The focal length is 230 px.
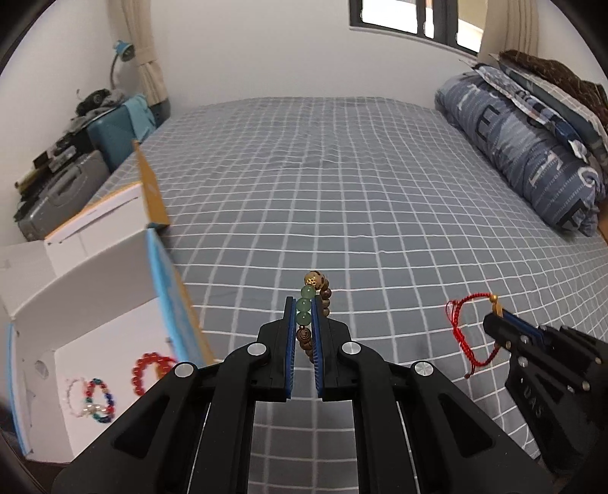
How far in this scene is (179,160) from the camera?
667mm

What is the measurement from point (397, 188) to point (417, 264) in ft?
0.795

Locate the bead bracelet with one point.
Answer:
(304, 305)

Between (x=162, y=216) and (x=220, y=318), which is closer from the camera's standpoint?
(x=220, y=318)

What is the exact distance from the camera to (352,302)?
11.77 inches

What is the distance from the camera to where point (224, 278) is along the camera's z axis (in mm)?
330

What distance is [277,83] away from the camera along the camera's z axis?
0.908m

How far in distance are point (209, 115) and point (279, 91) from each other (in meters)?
0.353

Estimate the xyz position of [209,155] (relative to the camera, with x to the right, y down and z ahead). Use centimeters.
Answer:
(-30.1, -30.5, 67.0)

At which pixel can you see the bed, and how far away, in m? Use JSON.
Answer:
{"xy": [342, 171], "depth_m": 0.561}

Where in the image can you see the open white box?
(95, 311)

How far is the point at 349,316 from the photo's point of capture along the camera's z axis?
28.4cm

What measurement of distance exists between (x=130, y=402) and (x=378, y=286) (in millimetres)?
382

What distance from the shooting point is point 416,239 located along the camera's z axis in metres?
0.380

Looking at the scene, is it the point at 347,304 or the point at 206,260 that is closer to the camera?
the point at 347,304

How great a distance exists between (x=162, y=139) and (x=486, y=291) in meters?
1.162

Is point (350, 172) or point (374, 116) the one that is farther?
point (374, 116)

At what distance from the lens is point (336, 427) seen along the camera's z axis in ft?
0.633

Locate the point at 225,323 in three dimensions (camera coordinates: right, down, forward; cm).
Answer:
(-9.9, 9.6, 28.1)

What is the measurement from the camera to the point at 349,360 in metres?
0.070
